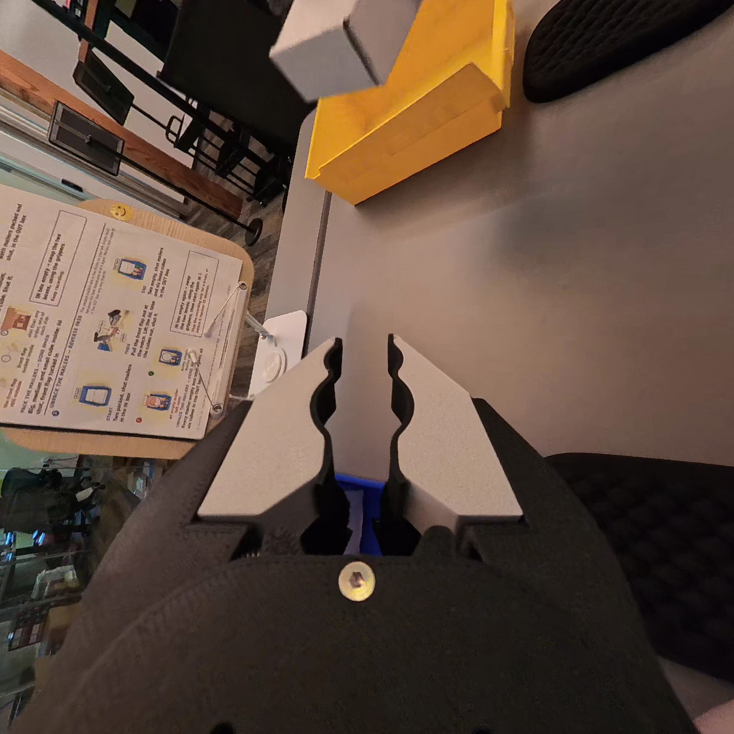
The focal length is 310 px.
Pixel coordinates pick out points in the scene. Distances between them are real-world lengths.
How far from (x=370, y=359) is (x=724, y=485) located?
1.168 feet

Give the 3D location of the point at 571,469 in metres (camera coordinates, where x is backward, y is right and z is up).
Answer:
(-0.259, 0.172, -0.086)

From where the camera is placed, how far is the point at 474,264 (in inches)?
14.92

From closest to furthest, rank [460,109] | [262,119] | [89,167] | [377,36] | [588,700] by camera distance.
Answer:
[588,700]
[377,36]
[460,109]
[262,119]
[89,167]

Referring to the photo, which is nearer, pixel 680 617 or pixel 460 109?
pixel 680 617

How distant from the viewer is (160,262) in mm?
441

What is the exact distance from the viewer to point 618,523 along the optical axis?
9.07 inches

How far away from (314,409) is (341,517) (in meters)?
0.345

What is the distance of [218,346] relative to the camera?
0.462 metres

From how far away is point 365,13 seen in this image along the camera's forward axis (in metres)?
0.238

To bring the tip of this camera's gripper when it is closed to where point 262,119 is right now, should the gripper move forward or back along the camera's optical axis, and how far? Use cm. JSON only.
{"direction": "forward", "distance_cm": 72.1}

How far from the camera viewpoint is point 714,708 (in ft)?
0.637

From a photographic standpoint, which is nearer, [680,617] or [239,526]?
[239,526]

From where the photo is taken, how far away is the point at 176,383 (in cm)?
43.4

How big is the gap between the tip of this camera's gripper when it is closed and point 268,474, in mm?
92

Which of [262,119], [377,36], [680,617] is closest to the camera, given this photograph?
[680,617]

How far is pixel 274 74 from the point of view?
3.035ft

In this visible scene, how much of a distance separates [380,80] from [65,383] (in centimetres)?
48.1

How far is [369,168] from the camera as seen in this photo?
0.473 metres

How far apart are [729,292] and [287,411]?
33.6 centimetres

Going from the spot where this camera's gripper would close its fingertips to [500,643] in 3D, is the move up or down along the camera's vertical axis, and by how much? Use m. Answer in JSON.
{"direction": "down", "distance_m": 0.053}

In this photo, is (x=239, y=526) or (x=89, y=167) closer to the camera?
(x=239, y=526)

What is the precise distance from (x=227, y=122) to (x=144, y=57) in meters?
1.708

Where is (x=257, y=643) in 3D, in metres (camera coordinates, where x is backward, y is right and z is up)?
(-0.044, -0.016, -0.039)

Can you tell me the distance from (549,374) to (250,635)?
32.2 centimetres

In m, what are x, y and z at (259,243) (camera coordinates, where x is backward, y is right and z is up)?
(-2.504, -0.872, 1.006)

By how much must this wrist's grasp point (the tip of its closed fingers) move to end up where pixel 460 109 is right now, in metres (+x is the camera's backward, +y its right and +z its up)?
(-0.218, 0.113, 0.295)
